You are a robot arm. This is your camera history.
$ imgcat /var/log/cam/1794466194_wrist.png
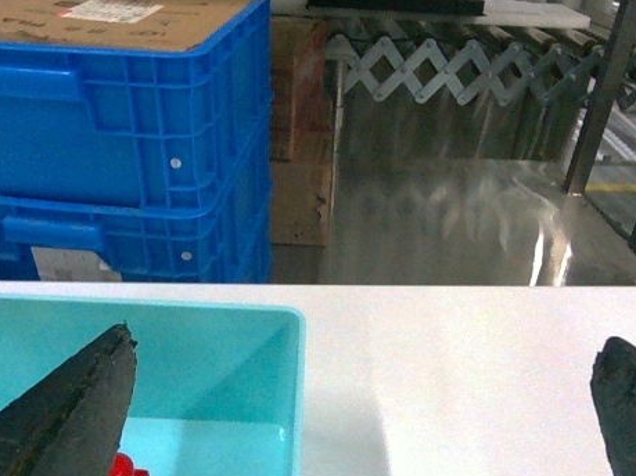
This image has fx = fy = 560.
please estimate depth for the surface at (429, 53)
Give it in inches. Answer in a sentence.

It's 54.2 inches away.

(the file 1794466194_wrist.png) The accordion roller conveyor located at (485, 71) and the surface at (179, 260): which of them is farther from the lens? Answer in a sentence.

The more distant is the accordion roller conveyor located at (485, 71).

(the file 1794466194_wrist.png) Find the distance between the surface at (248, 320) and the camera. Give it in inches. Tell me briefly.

Roughly 13.7 inches.

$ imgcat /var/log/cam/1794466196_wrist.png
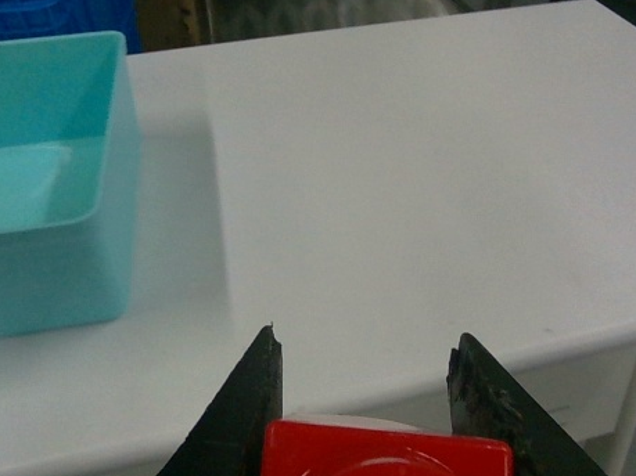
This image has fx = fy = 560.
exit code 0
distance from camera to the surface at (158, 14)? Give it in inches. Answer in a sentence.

It's 43.0 inches away.

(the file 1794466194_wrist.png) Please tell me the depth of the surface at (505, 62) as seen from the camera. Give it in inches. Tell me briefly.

55.3 inches, roughly.

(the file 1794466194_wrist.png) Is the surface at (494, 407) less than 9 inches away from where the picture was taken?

No.

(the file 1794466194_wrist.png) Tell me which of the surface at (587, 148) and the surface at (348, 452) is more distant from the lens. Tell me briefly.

The surface at (587, 148), by depth.

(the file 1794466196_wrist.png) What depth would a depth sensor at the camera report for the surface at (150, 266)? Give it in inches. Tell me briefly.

16.5 inches or so.

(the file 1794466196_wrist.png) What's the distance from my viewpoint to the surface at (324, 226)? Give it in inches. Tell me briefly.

Around 17.7 inches.

